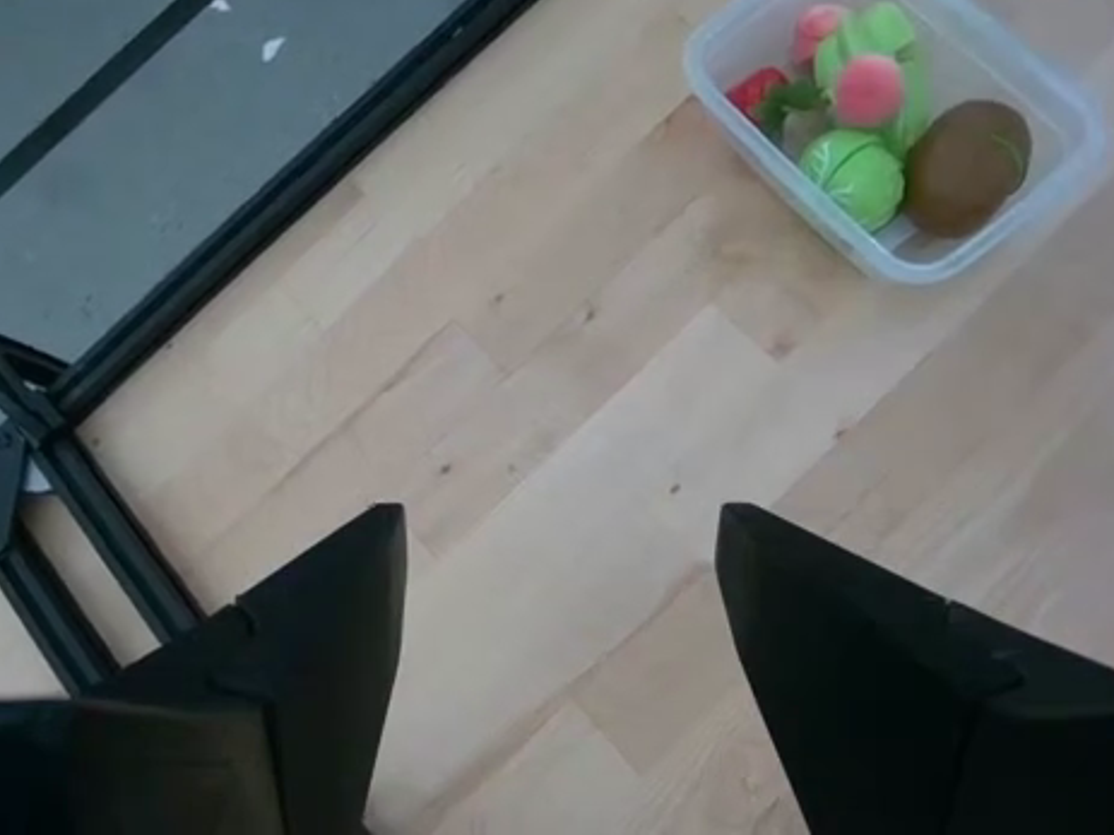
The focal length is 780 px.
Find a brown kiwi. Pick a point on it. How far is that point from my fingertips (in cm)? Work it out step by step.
Where the fingertips would meet: at (569, 545), depth ≈ 11.0 cm
Brown kiwi: at (968, 157), depth ≈ 35.1 cm
Forward = object depth - fingertip depth = 35.1 - 11.0 = 24.1 cm
Right of the fingertips ≈ 20.4 cm
Down from the fingertips ≈ -13.4 cm
Distance = sqrt(forward^2 + right^2 + down^2) = sqrt(24.1^2 + 20.4^2 + (-13.4)^2) = 34.3 cm
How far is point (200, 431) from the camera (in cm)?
44.0
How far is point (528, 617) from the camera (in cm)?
38.6
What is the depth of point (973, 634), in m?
0.067
